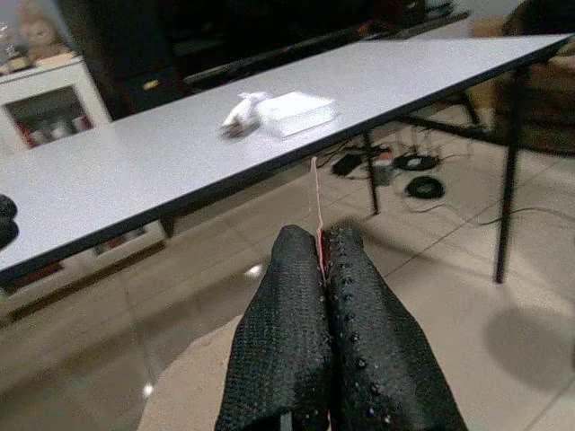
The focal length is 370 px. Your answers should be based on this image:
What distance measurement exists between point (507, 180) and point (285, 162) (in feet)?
2.32

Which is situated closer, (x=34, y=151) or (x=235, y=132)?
(x=235, y=132)

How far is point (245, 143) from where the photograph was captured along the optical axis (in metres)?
0.65

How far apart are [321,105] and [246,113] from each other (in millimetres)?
141

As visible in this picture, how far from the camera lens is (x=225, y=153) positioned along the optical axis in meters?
0.62

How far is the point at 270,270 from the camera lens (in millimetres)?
84

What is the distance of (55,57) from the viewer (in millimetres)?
1472

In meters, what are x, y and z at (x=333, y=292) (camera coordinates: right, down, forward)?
(0.009, 0.015, 0.069)

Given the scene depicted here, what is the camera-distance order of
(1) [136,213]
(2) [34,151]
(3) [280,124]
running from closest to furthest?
(1) [136,213] → (3) [280,124] → (2) [34,151]

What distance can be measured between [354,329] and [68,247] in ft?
1.66

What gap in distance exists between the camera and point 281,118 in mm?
610

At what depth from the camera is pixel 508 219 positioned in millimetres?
1024

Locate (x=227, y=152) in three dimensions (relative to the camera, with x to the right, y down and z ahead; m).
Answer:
(-0.102, -0.102, 0.625)

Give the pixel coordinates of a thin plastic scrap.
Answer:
(314, 193)

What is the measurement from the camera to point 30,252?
0.46 m

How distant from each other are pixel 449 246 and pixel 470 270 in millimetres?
136

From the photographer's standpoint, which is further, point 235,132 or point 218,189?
point 235,132

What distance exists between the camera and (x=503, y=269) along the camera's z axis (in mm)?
1126
